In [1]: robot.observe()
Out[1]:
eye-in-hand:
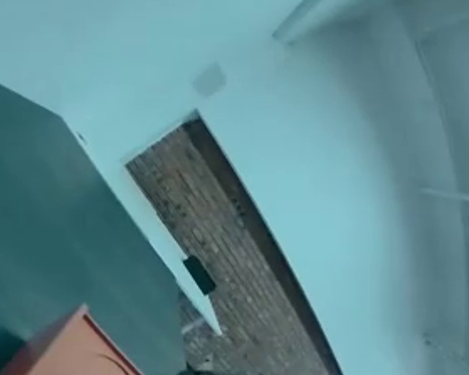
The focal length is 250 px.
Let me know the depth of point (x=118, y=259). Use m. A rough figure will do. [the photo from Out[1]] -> 0.5
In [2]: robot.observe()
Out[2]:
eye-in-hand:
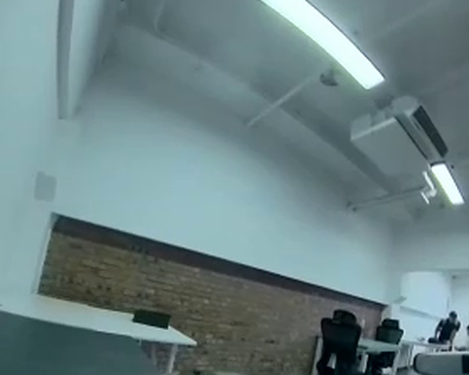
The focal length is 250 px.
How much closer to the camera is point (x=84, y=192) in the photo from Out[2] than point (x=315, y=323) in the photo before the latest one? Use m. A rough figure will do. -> 0.4
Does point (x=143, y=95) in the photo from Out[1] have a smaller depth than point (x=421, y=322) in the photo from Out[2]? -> yep
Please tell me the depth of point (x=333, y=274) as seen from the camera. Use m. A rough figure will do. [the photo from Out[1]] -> 2.1
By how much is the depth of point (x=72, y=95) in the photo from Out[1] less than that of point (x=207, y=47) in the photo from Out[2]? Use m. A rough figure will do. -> 1.5
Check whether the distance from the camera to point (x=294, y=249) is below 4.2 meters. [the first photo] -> yep
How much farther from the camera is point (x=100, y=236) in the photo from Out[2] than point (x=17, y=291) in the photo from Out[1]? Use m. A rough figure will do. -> 1.7
